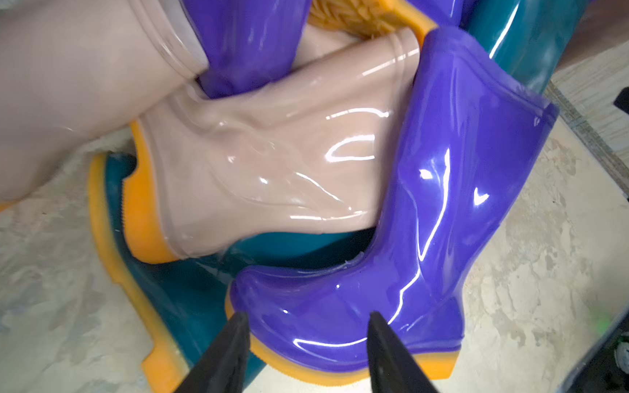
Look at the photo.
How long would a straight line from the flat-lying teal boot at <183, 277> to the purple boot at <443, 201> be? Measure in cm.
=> ~23.7 centimetres
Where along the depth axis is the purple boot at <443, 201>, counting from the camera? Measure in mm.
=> I'd say 208 millimetres.
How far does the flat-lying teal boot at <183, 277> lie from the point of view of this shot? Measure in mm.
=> Depth: 222 millimetres.
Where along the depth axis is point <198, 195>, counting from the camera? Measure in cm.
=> Its depth is about 19.7 centimetres.
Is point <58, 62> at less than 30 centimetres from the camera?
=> yes
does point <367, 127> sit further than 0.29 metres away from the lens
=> no
